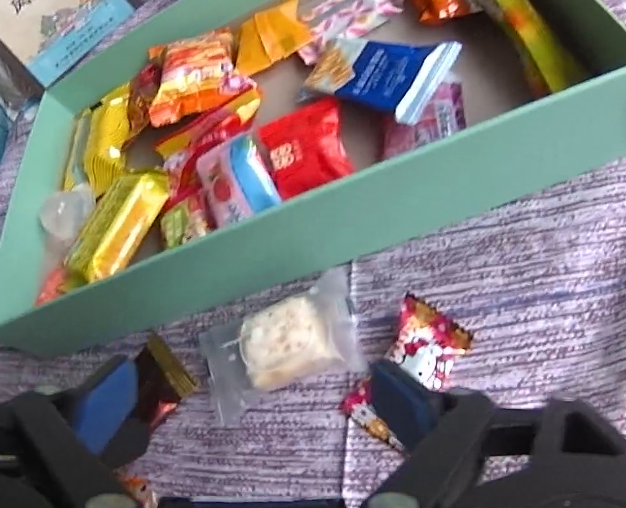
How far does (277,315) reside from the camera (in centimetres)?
21.4

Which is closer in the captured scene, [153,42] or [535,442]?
[535,442]

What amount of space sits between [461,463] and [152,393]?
204mm

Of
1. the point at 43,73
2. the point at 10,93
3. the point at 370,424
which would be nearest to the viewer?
the point at 370,424

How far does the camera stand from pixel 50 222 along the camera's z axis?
31.2 cm

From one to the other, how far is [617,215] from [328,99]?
166mm

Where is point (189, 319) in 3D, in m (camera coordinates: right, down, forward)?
(-0.067, 0.036, 0.256)

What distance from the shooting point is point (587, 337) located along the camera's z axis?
0.170 m

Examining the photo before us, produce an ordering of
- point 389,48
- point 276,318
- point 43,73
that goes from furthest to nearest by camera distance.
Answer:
1. point 43,73
2. point 389,48
3. point 276,318

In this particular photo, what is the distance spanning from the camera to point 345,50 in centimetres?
26.5

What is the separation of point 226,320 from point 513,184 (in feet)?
0.509

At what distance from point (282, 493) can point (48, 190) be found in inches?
11.55

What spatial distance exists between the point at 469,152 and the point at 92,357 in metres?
0.244

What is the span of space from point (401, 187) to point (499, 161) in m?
0.043

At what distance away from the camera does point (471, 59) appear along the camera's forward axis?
0.250 m

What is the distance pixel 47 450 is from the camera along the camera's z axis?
0.204 ft

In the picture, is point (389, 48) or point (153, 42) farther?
point (153, 42)

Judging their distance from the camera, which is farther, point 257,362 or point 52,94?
point 52,94

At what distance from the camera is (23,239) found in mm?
302

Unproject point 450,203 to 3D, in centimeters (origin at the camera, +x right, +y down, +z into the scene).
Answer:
(6.0, -2.2, 20.2)

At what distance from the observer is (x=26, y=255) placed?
30.0cm

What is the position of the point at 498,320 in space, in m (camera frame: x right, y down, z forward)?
(0.078, 0.027, 0.189)

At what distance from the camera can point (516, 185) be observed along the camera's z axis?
0.198m
